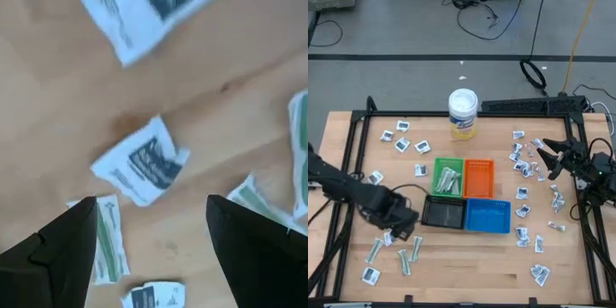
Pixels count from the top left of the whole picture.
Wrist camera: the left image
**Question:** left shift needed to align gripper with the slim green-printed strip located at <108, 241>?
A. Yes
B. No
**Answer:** A. Yes

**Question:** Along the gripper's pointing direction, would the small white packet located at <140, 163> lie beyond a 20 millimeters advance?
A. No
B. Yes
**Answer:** B. Yes

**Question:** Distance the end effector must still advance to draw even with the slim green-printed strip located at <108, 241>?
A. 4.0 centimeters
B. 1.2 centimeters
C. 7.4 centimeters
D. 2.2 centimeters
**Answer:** C. 7.4 centimeters

